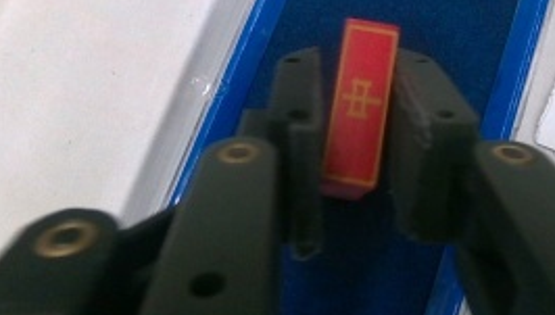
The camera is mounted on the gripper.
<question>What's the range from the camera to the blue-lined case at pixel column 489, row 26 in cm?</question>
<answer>Its depth is about 12.4 cm.</answer>
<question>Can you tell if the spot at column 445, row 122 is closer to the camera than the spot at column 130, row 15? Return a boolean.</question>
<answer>True</answer>
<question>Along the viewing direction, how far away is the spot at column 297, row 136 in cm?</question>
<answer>Estimated at 8.3 cm.</answer>
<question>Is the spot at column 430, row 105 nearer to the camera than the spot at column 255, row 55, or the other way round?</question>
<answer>The spot at column 430, row 105 sits closer.</answer>
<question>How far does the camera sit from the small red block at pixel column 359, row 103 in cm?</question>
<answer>10.0 cm, roughly.</answer>
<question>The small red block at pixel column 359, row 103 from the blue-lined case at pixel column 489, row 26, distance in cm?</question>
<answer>Around 5.6 cm, point to point.</answer>
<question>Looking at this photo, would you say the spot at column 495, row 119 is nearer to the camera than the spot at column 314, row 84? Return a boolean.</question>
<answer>False</answer>
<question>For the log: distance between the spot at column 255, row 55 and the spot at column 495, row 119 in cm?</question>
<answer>About 7.1 cm.</answer>
